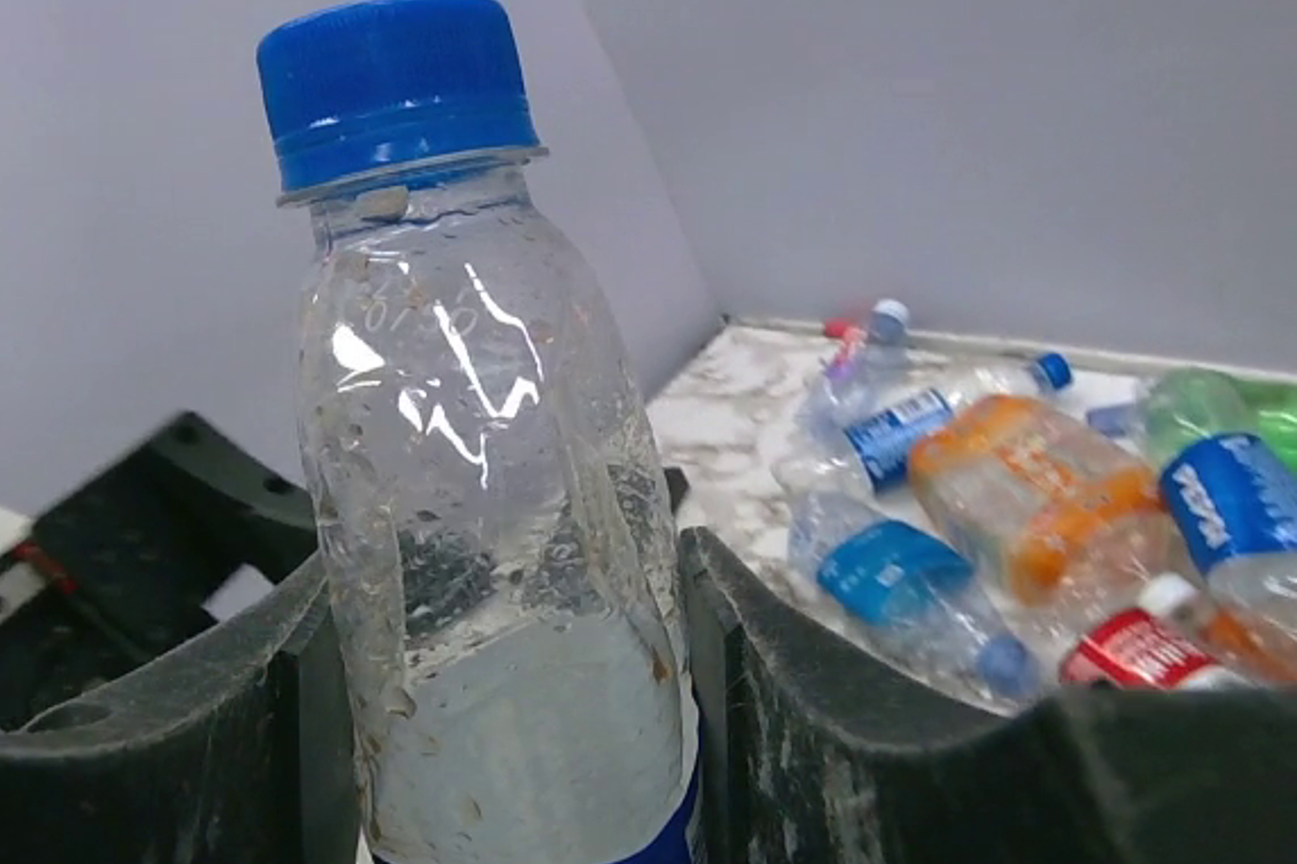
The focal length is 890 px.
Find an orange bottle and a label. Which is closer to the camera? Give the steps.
Orange bottle: at (1037, 495), depth ≈ 55.6 cm
Label: at (1230, 488), depth ≈ 47.2 cm
Depths: 47.2 < 55.6
Closer: label
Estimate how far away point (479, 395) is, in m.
0.097
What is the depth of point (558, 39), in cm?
86.2
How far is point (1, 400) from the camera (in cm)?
63.2
